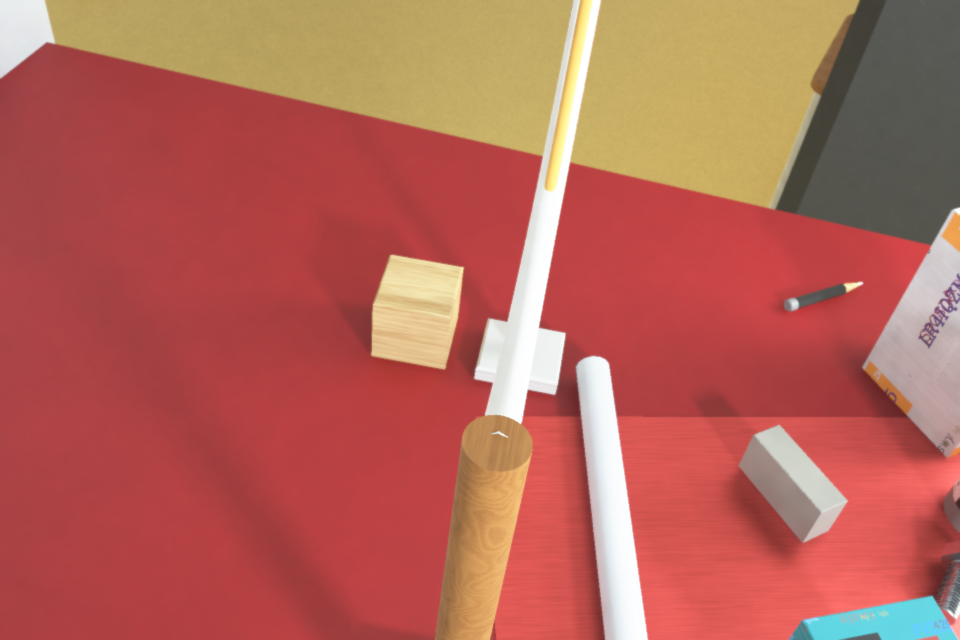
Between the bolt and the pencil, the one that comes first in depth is the bolt.
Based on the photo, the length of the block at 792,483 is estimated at 7.7 centimeters.
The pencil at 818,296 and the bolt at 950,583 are 27.7 centimeters apart.
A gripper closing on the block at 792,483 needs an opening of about 4.1 centimeters.
